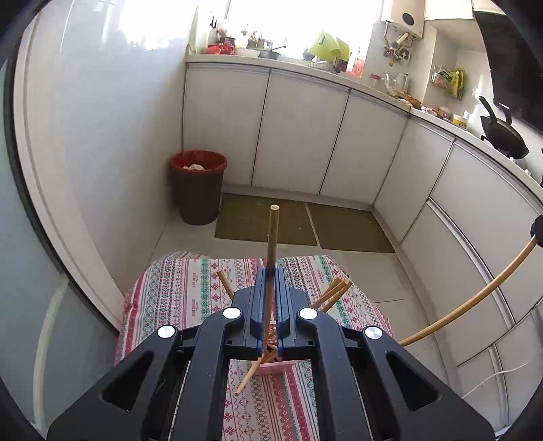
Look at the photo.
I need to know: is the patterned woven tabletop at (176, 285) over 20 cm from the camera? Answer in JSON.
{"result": true}

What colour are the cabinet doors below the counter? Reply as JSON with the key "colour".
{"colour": "white"}

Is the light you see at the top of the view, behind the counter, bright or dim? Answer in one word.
Bright

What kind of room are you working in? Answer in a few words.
A home kitchen

